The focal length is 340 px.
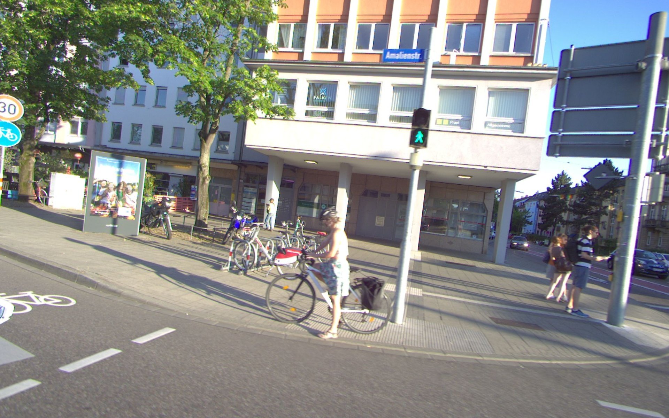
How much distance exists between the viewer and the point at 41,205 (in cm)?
1592

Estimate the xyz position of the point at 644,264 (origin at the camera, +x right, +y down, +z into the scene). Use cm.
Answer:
(1871, 272, 2082)

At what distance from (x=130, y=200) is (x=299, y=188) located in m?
13.9

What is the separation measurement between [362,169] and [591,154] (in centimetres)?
1279

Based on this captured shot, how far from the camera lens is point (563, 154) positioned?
8.12 metres

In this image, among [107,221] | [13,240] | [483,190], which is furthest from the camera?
[483,190]

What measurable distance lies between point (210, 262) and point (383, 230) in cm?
1564

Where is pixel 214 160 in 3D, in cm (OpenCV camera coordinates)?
(-856, -389, 2417)

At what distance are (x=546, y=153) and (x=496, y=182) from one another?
35.4 ft

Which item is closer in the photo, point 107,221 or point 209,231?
point 107,221

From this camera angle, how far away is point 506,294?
926cm

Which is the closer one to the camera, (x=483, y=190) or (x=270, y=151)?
(x=270, y=151)

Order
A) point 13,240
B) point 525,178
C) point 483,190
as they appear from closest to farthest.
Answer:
point 13,240
point 525,178
point 483,190

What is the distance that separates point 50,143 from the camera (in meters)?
27.6

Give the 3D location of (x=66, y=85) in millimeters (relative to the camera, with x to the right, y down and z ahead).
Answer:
(-11472, -5428, 14636)

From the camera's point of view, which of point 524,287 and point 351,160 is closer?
point 524,287

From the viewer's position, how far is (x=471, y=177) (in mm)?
17745

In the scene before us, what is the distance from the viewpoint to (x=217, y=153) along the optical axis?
25492mm

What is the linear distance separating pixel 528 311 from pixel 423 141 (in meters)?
4.89

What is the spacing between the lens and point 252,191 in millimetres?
24951

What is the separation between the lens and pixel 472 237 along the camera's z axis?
22.4 metres

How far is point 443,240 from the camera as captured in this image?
21604mm

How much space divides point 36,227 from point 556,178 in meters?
91.3
